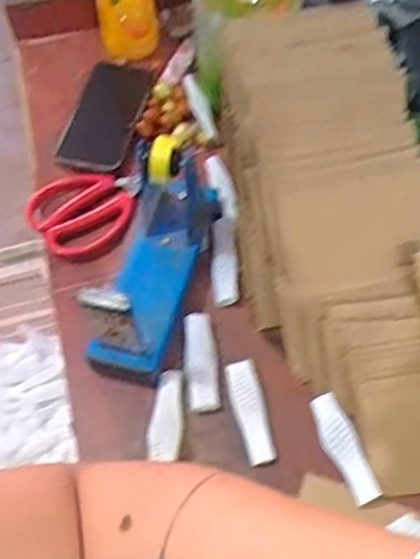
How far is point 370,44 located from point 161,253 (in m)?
0.26

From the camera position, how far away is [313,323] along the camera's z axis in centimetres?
56.6

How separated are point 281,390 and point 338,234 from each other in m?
0.14

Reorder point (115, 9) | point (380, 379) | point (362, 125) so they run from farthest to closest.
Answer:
point (115, 9) → point (362, 125) → point (380, 379)

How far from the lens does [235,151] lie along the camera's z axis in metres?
0.65

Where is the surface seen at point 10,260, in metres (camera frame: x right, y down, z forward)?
(-0.355, -0.033, 1.228)

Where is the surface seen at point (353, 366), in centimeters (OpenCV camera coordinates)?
(11.6, 7.1, 53.9)

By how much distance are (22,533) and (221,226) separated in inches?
17.26

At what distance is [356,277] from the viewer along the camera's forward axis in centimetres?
58.6

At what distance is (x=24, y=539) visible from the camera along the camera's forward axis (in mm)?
253

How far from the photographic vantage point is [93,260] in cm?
65.4

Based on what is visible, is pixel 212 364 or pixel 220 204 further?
pixel 220 204

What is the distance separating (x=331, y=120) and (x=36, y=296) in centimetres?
89.2

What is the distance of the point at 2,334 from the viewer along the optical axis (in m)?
1.39

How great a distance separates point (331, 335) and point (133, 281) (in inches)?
7.27

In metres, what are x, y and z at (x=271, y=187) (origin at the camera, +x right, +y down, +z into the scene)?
(0.053, -0.079, 0.589)

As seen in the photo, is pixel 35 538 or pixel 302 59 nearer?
pixel 35 538

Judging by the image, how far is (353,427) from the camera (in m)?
0.54

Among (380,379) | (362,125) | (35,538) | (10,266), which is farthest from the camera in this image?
(10,266)

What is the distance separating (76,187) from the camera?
2.292 feet

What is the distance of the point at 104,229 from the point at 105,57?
23.4 centimetres

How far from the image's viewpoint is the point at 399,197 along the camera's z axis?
1.873 feet

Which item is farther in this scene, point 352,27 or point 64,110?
point 64,110
